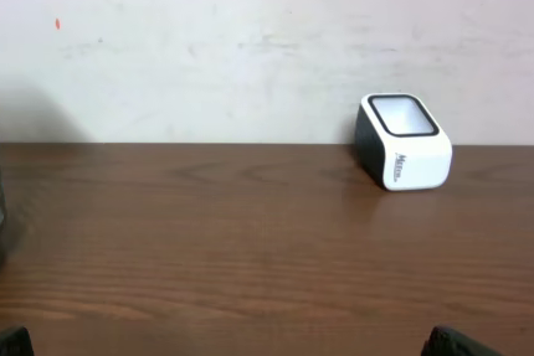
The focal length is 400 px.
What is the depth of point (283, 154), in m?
0.587
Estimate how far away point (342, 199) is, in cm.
48.0
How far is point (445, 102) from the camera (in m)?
0.594
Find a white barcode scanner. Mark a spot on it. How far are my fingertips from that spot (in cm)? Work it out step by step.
Where the fingertips would meet: at (221, 350), depth ≈ 9.5 cm
White barcode scanner: at (402, 144), depth ≈ 47.4 cm
Forward = object depth − fingertip depth = 47.4 − 9.5 = 37.9 cm
Right of the fingertips ≈ 21.1 cm
Down from the fingertips ≈ -10.9 cm
Straight-line distance = √(forward² + right² + down²) = √(37.9² + 21.1² + (-10.9)²) = 44.7 cm
